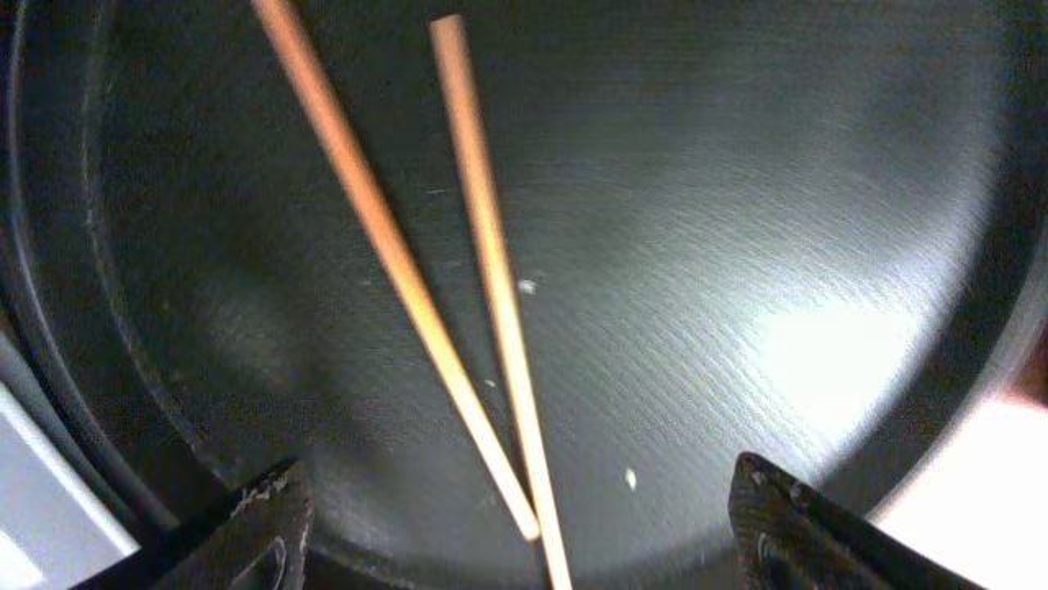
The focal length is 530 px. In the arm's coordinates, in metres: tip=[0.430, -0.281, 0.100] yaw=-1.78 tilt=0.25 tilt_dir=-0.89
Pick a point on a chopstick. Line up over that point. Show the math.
Chopstick: at (282, 25)
Spot straight below the gripper: (477, 314)
Gap right in the image ≈ -0.058 m
Gap up in the image ≈ 0.093 m
Image right, in the arm's axes = (cos(yaw), sin(yaw)) = (cos(-1.78), sin(-1.78)) = (-0.208, -0.978)
Image up, in the arm's axes = (-sin(yaw), cos(yaw)) = (0.978, -0.208)
Move = gap right × image right + gap up × image up = -0.058 × (-0.208, -0.978) + 0.093 × (0.978, -0.208) = (0.103, 0.037) m
New position = tip + move = (0.430, -0.281) + (0.103, 0.037) = (0.533, -0.244) m
Length of the move = √(0.103² + 0.037²) = 0.109 m
Lined up before the move (within 0.02 m)? 0.109 ≥ 0.02, so no
